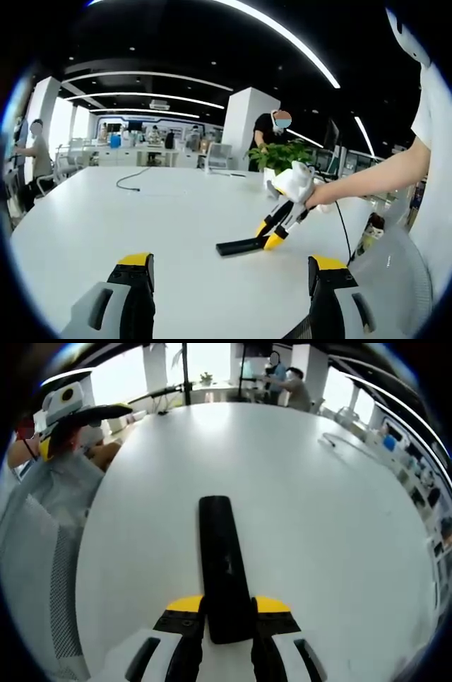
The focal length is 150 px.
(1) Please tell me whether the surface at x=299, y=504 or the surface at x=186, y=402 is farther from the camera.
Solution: surface at x=186, y=402
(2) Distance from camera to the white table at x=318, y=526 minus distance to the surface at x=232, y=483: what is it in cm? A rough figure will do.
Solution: -4
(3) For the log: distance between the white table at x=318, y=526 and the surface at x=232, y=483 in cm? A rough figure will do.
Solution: 13
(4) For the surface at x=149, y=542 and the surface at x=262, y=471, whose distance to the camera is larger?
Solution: surface at x=262, y=471
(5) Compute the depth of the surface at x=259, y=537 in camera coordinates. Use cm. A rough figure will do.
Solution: 16
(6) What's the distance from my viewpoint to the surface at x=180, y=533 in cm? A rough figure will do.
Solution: 16
